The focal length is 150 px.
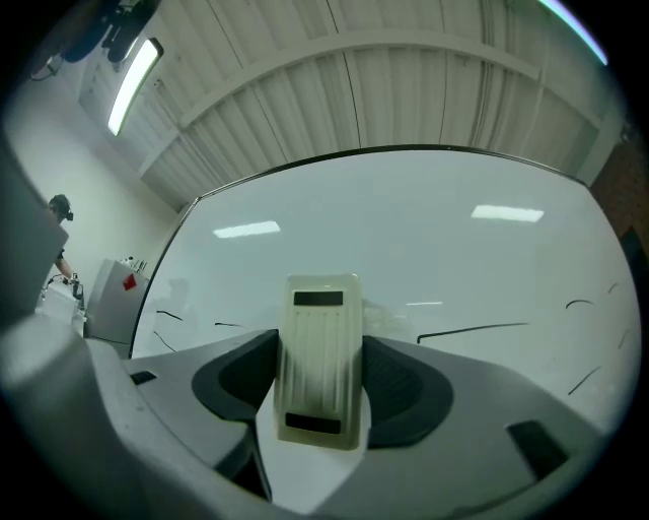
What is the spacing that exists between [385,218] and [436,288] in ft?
0.273

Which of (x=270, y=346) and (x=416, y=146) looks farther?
(x=416, y=146)

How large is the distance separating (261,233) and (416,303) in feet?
0.621

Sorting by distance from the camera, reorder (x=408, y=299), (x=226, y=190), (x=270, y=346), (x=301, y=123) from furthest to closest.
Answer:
1. (x=301, y=123)
2. (x=226, y=190)
3. (x=408, y=299)
4. (x=270, y=346)

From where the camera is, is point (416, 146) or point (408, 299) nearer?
point (408, 299)

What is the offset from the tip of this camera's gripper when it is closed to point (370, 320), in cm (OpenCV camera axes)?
(4.1, -0.7, 0.2)

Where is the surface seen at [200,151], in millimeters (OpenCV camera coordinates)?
(-1413, -1217, 1235)

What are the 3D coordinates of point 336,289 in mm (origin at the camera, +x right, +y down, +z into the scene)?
(7, 19, 91)

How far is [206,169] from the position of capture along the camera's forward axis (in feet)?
4.772

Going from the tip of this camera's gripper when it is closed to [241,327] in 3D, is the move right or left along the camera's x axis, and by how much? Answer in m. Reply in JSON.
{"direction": "left", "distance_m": 0.075}

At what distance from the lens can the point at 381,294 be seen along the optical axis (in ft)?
0.379

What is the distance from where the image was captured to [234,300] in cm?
15.1

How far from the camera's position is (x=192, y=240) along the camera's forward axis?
9.91 inches

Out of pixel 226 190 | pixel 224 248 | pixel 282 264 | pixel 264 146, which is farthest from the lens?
pixel 264 146

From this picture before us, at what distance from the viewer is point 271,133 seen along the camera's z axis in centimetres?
110.7

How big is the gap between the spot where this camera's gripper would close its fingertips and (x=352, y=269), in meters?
0.060

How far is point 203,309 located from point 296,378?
6.28 inches

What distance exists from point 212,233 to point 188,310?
0.137 meters

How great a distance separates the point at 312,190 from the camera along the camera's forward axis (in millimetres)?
207

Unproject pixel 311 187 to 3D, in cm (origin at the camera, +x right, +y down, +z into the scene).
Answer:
(-1.9, -10.5, 21.1)

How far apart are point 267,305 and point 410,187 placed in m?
0.208

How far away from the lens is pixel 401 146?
0.214 meters

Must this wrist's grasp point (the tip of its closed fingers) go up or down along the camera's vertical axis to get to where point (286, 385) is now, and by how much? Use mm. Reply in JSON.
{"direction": "down", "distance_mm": 21}

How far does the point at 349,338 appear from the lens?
0.079 m

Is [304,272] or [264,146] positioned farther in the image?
[264,146]

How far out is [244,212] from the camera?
231 mm

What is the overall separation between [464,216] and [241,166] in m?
1.957
